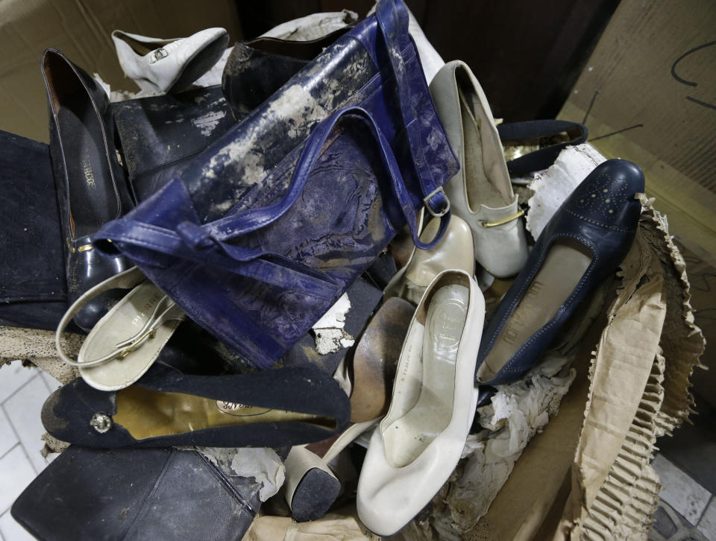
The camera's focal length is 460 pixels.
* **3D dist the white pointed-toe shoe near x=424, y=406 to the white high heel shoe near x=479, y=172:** 226 mm
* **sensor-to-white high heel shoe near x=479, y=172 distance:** 440 mm
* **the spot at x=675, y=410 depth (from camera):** 332 mm
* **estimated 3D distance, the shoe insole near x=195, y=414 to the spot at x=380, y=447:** 157 mm
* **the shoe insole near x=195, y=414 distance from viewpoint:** 378 mm
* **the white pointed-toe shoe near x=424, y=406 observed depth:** 417 mm
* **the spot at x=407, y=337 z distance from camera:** 405 mm
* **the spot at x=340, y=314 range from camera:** 396 mm
